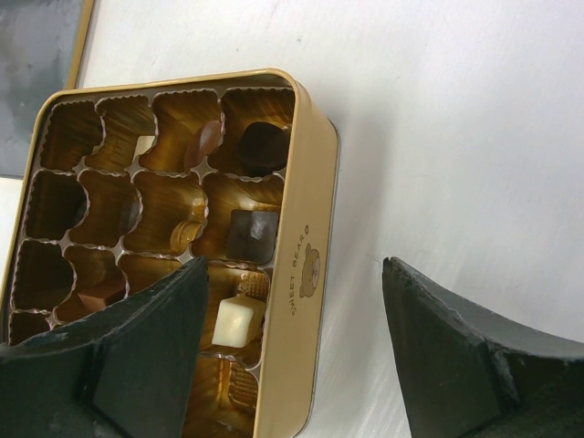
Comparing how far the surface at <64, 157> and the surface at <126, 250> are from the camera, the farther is the surface at <64, 157>.
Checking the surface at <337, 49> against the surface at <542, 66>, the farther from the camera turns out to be the surface at <337, 49>.
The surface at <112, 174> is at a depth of 0.232 m.
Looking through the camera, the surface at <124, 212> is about 0.245 m away.
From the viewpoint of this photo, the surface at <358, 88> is 0.231 m away.
